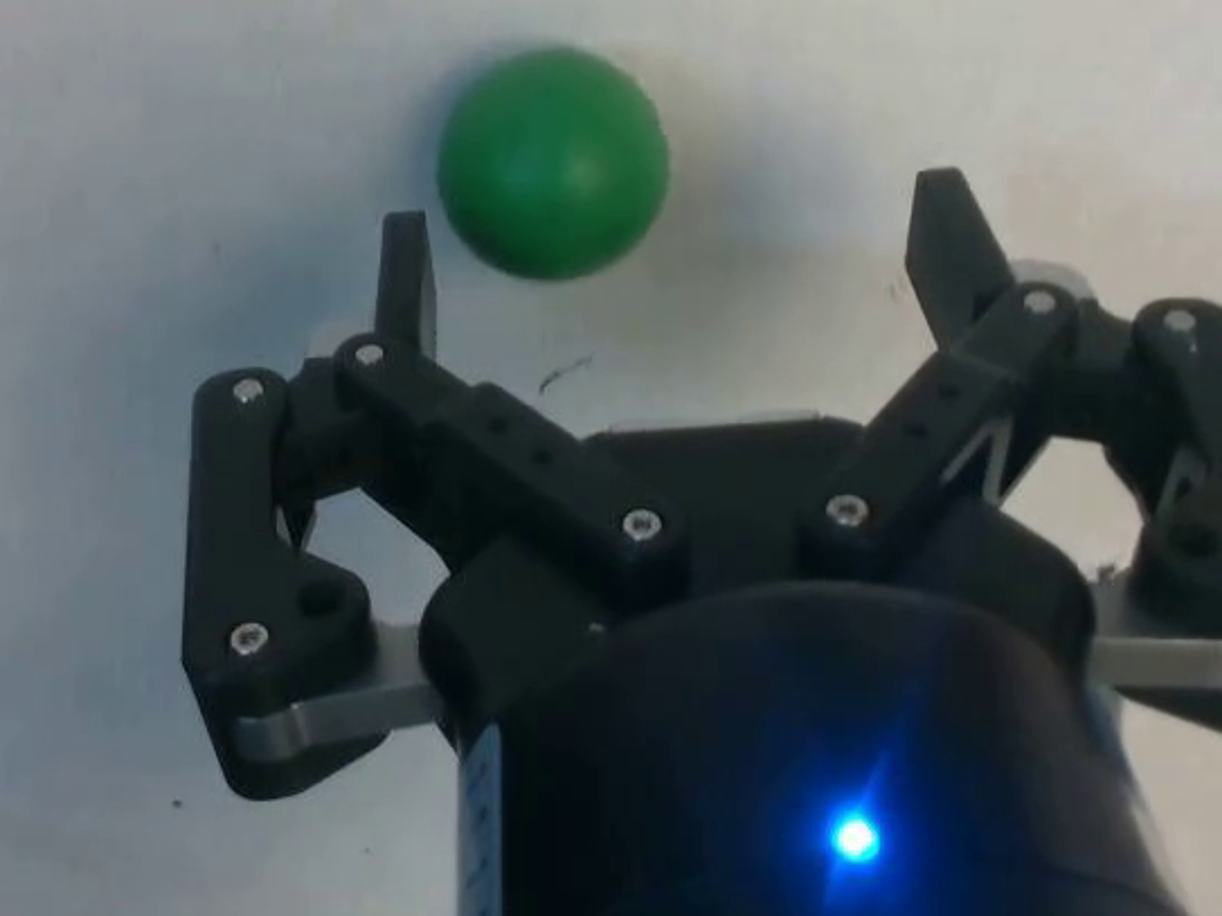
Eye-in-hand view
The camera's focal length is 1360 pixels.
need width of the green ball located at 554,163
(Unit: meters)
0.04 m.
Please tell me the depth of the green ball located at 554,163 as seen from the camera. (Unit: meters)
0.24 m.
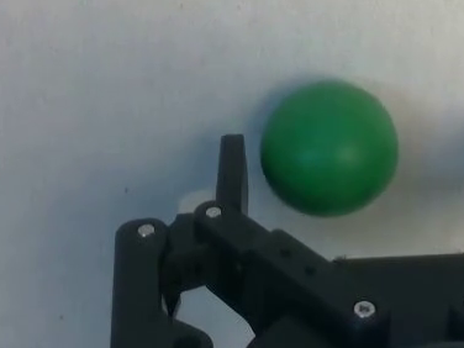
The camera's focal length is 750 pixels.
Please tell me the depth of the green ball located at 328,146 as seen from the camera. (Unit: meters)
0.22 m.
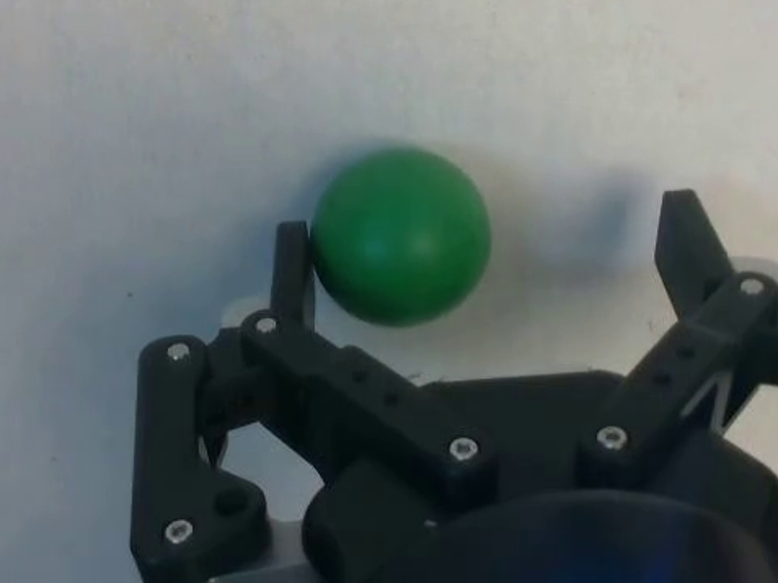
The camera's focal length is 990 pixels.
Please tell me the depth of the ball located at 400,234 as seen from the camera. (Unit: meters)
0.22 m.
